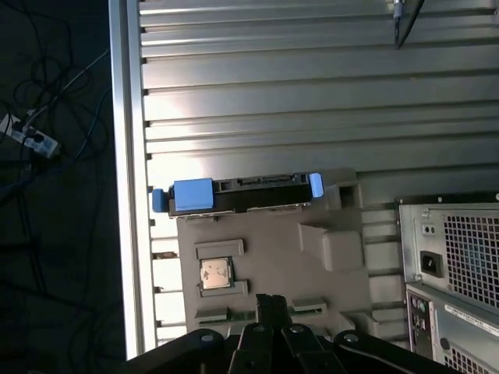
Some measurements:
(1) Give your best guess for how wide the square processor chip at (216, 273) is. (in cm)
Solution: 3.7 centimeters
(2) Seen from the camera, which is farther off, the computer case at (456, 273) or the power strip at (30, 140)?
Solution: The power strip
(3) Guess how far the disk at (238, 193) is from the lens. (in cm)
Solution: 21.5 centimeters
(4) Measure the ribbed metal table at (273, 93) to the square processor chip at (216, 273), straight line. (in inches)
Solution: 8.8 inches
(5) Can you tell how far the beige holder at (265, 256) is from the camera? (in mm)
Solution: 358 millimeters
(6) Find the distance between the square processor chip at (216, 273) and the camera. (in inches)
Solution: 13.7 inches
